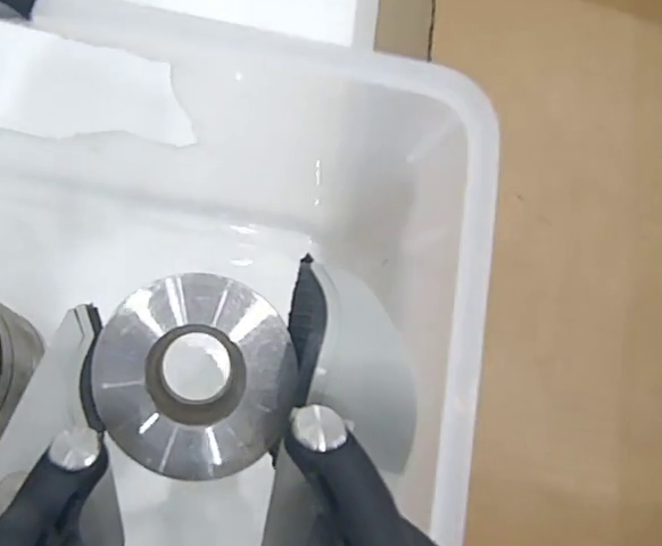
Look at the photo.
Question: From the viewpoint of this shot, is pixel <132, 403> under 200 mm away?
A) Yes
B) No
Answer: A) Yes

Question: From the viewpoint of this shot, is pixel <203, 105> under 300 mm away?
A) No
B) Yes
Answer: B) Yes

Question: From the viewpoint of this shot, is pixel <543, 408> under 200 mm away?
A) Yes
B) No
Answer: B) No

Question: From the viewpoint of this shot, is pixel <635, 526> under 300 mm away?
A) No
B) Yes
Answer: B) Yes

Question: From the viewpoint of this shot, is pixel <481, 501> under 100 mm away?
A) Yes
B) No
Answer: B) No

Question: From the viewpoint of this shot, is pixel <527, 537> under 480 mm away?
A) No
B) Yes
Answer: B) Yes

